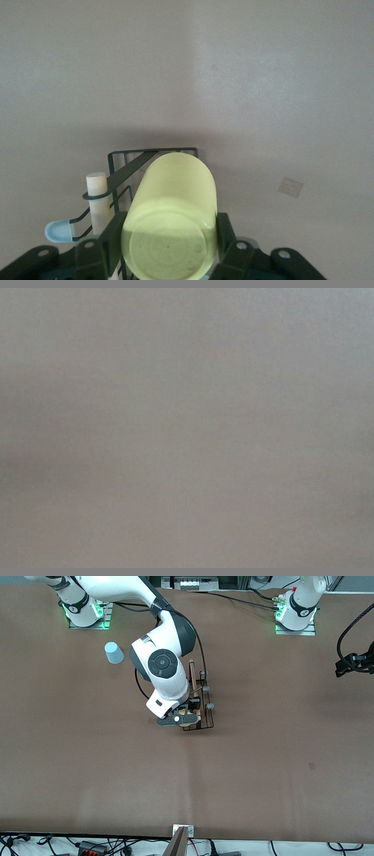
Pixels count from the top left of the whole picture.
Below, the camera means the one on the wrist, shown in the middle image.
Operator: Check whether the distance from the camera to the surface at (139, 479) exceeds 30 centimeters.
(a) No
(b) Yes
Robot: (b) Yes
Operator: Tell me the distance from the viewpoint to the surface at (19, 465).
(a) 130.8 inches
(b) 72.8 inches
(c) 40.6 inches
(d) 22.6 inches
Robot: (d) 22.6 inches
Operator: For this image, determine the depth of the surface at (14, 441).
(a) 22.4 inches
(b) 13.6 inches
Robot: (a) 22.4 inches
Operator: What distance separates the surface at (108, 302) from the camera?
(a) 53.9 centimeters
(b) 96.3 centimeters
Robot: (a) 53.9 centimeters
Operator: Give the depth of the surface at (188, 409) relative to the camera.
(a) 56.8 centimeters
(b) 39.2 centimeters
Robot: (a) 56.8 centimeters
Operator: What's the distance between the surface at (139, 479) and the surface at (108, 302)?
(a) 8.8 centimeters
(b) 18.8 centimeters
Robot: (b) 18.8 centimeters
